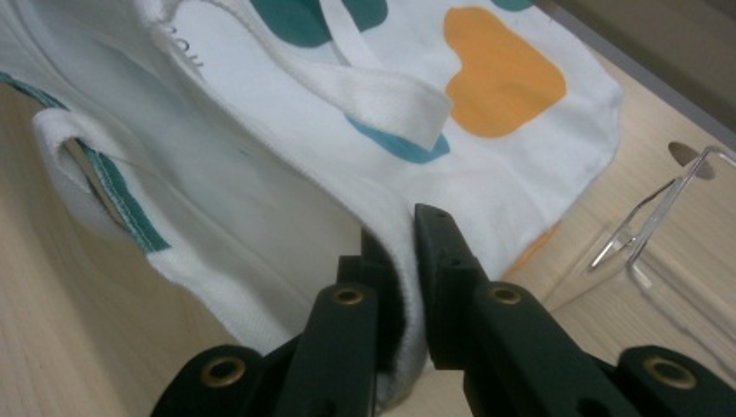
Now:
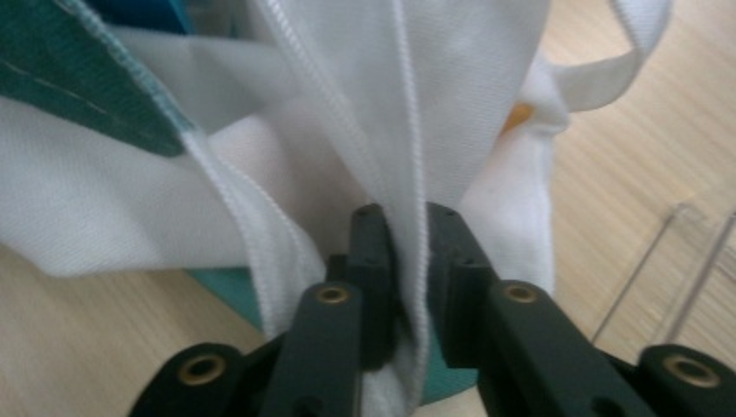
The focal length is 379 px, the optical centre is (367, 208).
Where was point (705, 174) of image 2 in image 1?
[619, 206]
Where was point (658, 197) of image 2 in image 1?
[591, 214]
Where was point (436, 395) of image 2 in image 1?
hidden
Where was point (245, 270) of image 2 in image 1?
[360, 214]
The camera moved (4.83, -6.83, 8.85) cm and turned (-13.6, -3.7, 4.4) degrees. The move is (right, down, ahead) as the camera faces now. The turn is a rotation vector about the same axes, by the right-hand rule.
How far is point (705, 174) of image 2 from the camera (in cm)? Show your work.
Same point in image 1: (619, 206)
Lens distortion: small
Corrected for the turn = (619, 206) rotated by (13.6, 3.7, -4.4) degrees = (662, 89)
Parallax in y = 89 − 174 = -85 px
Pixels from centre = 89 − 208 = -119 px
Depth = (focal length × move down − pixels from centre × move ahead) / parallax = (379 × (-6.83) − (-119) × 8.85) / (-85) = (-2588.57 − (-1053.15)) / (-85) = -1535.42 / (-85) = 18.1 cm
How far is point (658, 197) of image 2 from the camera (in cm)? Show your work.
Same point in image 1: (591, 214)
Lens distortion: small
Corrected for the turn = (591, 214) rotated by (13.6, 3.7, -4.4) degrees = (629, 101)
Parallax in y = 101 − 197 = -96 px
Pixels from centre = 101 − 208 = -107 px
Depth = (focal length × move down − pixels from centre × move ahead) / parallax = (379 × (-6.83) − (-107) × 8.85) / (-96) = (-2588.57 − (-946.95)) / (-96) = -1641.62 / (-96) = 17.1 cm
